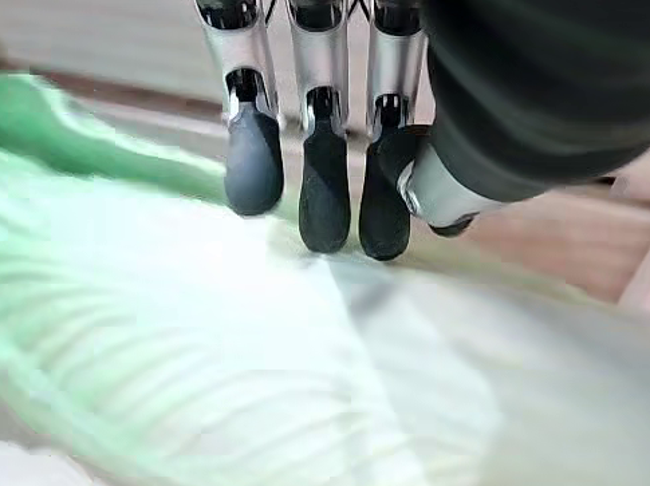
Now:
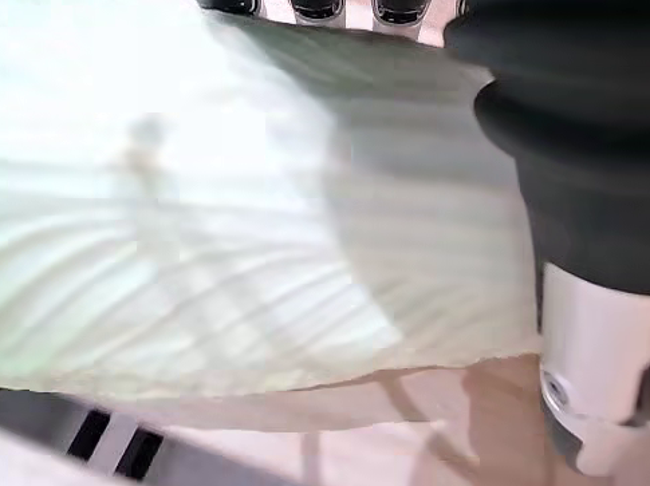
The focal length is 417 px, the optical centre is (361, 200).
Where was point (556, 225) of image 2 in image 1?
on the gripper
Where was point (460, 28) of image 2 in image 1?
on the gripper
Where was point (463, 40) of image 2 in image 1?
on the gripper
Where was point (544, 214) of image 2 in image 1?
on the gripper
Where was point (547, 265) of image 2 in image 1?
on the gripper
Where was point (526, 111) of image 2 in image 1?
on the gripper
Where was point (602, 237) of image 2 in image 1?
on the gripper
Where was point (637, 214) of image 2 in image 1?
on the gripper
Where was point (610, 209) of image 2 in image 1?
on the gripper
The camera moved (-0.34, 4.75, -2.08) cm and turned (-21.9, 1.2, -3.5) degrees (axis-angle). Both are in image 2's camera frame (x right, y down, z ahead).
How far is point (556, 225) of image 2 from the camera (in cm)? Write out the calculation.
Match in image 1: it moves with the camera, so can't triangulate
Depth by eye ≈ 6.7 cm
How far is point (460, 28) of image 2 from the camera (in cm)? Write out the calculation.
Match in image 1: it moves with the camera, so can't triangulate
Depth by eye ≈ 6.4 cm
